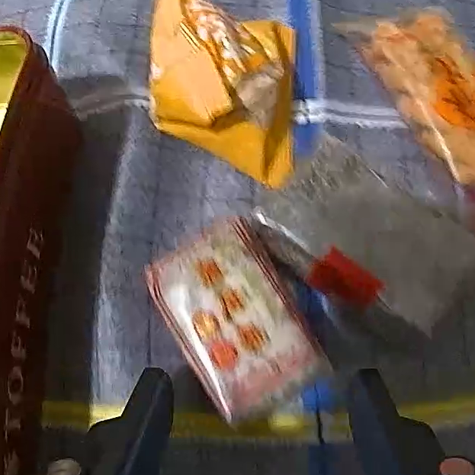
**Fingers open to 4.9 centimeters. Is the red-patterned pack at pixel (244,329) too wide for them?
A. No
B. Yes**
A.

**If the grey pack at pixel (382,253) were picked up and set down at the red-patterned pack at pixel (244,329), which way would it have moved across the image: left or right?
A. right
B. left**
B.

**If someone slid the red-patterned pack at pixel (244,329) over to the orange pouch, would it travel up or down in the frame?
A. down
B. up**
B.

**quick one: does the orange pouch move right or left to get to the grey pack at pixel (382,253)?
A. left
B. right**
B.

